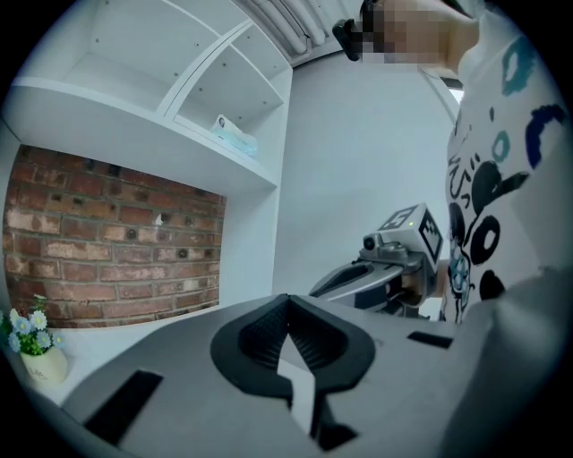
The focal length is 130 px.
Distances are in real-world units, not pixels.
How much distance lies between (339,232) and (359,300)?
19.00 inches

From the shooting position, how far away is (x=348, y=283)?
0.128 m

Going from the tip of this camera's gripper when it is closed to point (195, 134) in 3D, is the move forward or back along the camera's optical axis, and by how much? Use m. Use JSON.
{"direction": "forward", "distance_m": 0.056}

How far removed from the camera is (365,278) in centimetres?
12.3

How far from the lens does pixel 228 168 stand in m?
0.269

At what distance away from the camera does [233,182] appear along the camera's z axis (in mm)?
351

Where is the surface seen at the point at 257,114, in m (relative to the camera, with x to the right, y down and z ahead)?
(-0.112, -0.442, 0.418)

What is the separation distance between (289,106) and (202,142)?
3.285 feet

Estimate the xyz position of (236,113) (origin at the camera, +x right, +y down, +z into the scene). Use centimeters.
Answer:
(-19.3, -44.9, 40.9)

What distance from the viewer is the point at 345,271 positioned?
171mm

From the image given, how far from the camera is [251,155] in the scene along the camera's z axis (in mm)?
292

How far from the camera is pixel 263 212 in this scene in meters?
0.375

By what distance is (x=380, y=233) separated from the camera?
165 mm

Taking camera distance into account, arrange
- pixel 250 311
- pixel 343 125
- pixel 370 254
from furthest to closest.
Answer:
pixel 343 125 → pixel 370 254 → pixel 250 311

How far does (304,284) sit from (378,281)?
0.550 meters

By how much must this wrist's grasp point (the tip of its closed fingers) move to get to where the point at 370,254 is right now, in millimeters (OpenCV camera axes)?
(108, -18, 60)

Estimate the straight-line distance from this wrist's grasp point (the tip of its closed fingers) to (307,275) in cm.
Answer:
53.8

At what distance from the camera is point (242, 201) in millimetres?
432

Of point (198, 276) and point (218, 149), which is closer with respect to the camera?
point (218, 149)

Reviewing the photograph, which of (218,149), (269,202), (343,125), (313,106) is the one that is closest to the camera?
(218,149)

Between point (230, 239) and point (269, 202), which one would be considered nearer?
point (269, 202)

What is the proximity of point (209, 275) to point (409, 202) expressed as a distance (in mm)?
854

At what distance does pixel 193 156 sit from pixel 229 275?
0.376 meters

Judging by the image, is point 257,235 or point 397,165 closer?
point 257,235

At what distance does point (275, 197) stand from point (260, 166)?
3.51 inches

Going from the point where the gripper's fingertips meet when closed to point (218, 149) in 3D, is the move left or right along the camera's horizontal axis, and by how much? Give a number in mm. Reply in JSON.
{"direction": "left", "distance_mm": 130}

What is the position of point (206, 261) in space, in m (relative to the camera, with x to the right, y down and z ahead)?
(-0.318, 0.128, 0.481)
